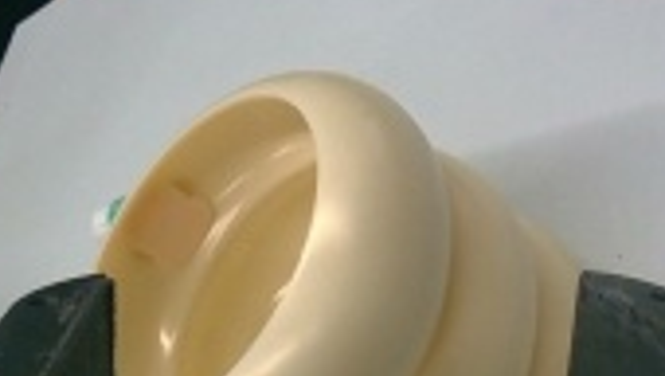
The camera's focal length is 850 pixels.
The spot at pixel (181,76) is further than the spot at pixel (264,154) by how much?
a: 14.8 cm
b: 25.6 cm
b: 25.6 cm

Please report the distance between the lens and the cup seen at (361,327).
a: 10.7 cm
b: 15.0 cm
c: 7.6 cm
b: 15.0 cm

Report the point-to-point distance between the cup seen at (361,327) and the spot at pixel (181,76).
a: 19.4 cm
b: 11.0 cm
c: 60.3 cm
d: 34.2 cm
d: 34.2 cm

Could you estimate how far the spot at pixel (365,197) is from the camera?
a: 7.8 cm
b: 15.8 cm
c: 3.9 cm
b: 15.8 cm

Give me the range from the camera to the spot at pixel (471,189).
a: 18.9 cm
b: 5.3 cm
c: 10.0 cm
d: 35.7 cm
a: 18.9 cm

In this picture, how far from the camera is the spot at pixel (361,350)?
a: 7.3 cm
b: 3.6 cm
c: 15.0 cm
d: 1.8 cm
c: 15.0 cm

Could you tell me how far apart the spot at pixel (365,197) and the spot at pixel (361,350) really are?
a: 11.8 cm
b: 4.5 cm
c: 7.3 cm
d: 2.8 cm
d: 2.8 cm

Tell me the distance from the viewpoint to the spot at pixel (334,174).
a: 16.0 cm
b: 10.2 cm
a: 16.0 cm

